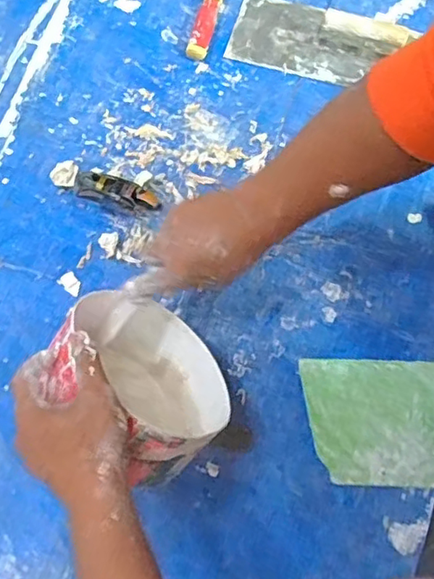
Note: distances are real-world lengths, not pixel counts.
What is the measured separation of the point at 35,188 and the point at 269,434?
0.402m

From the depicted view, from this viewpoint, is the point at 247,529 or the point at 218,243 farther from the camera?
the point at 247,529

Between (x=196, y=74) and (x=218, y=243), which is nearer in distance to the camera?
(x=218, y=243)

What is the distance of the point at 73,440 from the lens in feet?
1.471

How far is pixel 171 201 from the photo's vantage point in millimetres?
693

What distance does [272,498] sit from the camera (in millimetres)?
651

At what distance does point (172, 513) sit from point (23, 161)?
445 millimetres

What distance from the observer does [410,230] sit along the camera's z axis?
678 mm

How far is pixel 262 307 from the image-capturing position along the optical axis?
67.4cm

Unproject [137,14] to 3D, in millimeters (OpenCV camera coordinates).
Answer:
(-110, -379, 722)

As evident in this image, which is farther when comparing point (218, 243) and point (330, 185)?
point (218, 243)

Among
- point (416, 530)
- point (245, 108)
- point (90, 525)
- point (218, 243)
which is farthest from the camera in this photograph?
point (245, 108)

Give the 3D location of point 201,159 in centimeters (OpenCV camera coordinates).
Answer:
(-2.0, -16.7, 69.8)

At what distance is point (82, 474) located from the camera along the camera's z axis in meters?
0.441

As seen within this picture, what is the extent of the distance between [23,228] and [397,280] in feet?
1.485

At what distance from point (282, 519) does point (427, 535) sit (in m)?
0.148

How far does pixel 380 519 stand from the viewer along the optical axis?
0.643 metres

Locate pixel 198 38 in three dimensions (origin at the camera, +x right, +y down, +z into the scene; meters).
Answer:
(-0.024, -0.331, 0.700)

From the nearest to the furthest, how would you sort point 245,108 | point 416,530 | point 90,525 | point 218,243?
point 90,525
point 218,243
point 416,530
point 245,108

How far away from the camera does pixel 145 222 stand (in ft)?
2.270

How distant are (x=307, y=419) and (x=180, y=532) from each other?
0.580ft

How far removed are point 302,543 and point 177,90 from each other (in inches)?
21.15

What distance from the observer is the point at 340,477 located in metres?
0.648
